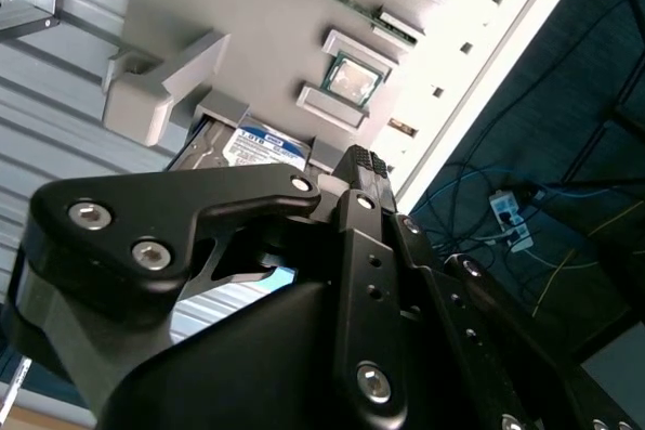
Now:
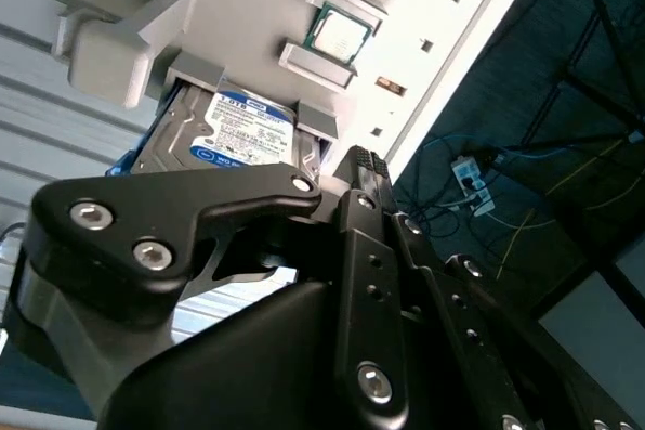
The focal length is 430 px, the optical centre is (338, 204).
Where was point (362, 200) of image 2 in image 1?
moved
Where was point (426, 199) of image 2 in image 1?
[462, 232]
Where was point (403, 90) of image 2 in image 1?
[414, 131]
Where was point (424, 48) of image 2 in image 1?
[436, 94]
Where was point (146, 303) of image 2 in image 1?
on the gripper
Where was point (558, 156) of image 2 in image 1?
[603, 196]
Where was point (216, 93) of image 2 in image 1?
[238, 129]
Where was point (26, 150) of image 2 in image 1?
[77, 167]
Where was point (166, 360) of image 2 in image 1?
on the gripper
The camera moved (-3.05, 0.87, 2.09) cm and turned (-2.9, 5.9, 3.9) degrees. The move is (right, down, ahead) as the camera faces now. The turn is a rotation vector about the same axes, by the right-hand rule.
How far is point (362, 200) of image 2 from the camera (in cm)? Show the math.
Same point in image 1: it moved, so can't triangulate
Estimated depth ≈ 12.7 cm
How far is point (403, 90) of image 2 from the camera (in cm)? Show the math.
Same point in image 1: (414, 131)
Lens distortion: small
Without the rotation = (414, 131) rotated by (2.9, -5.9, -3.9) degrees = (364, 106)
Shift in x = 364 - 403 = -39 px
Pixels from centre = 364 - 338 = 26 px
Depth = (focal length · move right - pixels from centre · move ahead) / shift = (430 · (-3.05) - 26 · 2.09) / (-39) = (-1311.5 - 54.34) / (-39) = -1365.84 / (-39) = 35.0 cm
